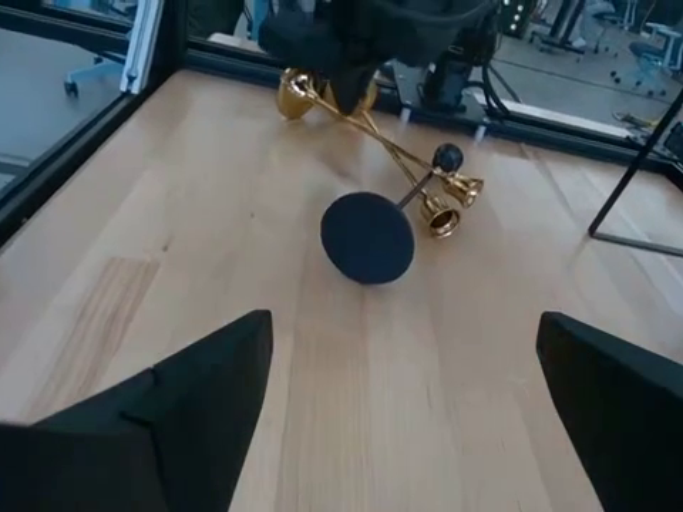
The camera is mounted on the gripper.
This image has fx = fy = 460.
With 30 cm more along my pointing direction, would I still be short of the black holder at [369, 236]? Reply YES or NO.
NO

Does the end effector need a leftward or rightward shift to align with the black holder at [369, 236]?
left

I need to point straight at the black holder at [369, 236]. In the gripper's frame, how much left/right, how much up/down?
1.0 cm left / 4.5 cm down

